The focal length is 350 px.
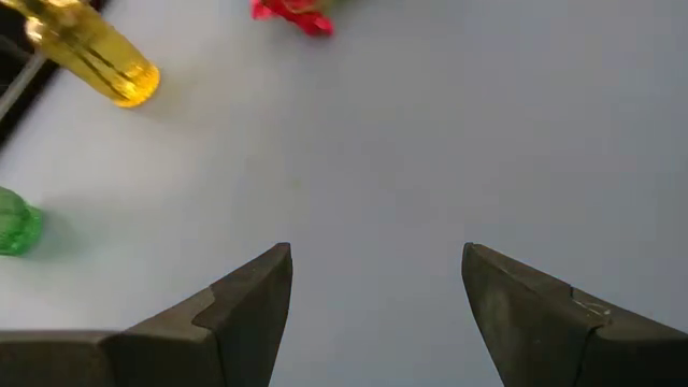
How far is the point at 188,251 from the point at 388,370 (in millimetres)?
191

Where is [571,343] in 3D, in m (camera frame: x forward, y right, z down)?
(0.061, 0.040, 0.026)

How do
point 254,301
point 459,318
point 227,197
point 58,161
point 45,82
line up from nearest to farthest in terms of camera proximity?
point 254,301
point 459,318
point 227,197
point 58,161
point 45,82

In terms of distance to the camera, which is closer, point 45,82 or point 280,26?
point 280,26

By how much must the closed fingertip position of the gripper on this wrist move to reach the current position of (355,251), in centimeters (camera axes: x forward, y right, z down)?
(14.9, -0.4, 2.1)

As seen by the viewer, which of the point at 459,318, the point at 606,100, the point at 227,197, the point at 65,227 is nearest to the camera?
the point at 459,318

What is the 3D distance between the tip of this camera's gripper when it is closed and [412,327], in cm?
14.0

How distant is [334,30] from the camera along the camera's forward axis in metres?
0.347

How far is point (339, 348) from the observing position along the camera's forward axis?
236 mm

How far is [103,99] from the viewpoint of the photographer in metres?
0.411

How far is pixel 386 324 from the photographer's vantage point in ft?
0.766

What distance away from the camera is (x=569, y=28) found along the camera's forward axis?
27.7cm

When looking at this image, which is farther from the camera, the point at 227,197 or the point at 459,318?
the point at 227,197

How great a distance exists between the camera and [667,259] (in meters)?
0.204

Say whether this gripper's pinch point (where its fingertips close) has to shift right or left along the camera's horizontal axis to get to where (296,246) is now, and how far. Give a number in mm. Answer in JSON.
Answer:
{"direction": "left", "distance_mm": 50}

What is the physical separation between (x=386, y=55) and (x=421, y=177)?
0.420 feet

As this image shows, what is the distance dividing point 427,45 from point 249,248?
0.234 metres

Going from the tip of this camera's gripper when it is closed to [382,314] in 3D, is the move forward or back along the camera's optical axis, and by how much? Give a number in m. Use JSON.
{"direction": "forward", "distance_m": 0.127}

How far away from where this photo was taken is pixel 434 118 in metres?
0.280

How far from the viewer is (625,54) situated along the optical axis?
0.257 meters

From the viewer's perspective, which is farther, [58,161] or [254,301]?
[58,161]

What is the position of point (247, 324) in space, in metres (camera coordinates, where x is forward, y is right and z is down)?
(0.071, -0.020, 0.026)

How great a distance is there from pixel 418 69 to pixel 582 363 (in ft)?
0.923

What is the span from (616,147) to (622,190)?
0.032 m

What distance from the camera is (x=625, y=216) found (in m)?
0.218

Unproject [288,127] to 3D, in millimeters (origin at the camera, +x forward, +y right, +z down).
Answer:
(318, -53, -63)

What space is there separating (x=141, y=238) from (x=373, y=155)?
225mm
